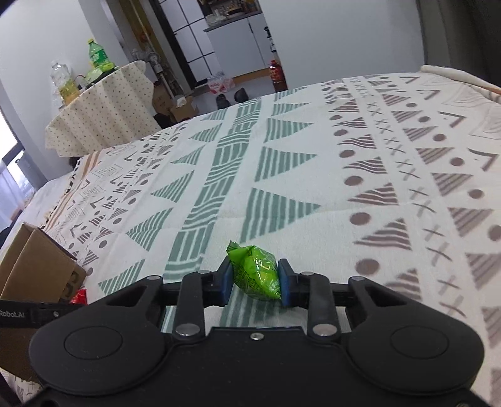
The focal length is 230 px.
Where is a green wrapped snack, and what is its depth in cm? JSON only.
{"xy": [254, 269], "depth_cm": 12.7}
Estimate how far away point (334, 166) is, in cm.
24.1
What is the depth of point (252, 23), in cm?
192.4
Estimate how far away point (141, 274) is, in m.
0.220
